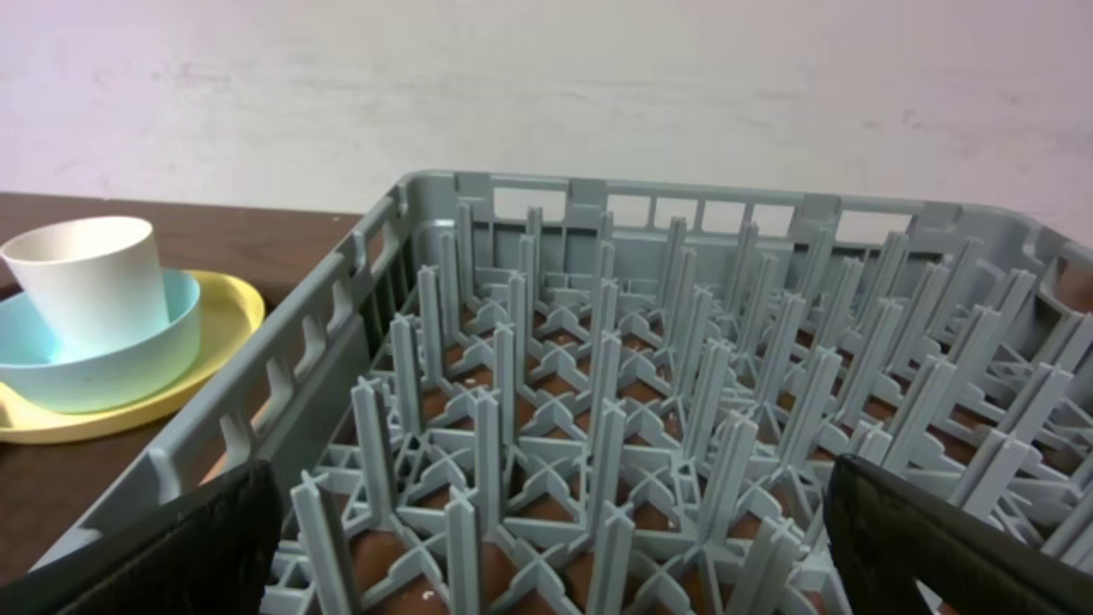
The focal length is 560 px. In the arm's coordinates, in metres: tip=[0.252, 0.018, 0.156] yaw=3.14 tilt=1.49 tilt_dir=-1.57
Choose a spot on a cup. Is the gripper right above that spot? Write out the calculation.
Cup: at (81, 262)
Where the gripper would land: below the image
Gap right in the image ~ -0.258 m
Gap up in the image ~ 0.211 m
Image right, in the arm's axes = (cos(yaw), sin(yaw)) = (cos(3.14), sin(3.14)) = (-1.000, 0.002)
Image up, in the arm's axes = (-sin(yaw), cos(yaw)) = (-0.002, -1.000)
Move = gap right * image right + gap up * image up = -0.258 * (-1.000, 0.002) + 0.211 * (-0.002, -1.000) = (0.258, -0.212) m
New position = tip + move = (0.252, 0.018) + (0.258, -0.212) = (0.510, -0.194) m
Distance to move = sqrt(0.258**2 + (-0.212)**2) = 0.334 m
Lined up (within 0.02 m)? 0.334 >= 0.02, so no
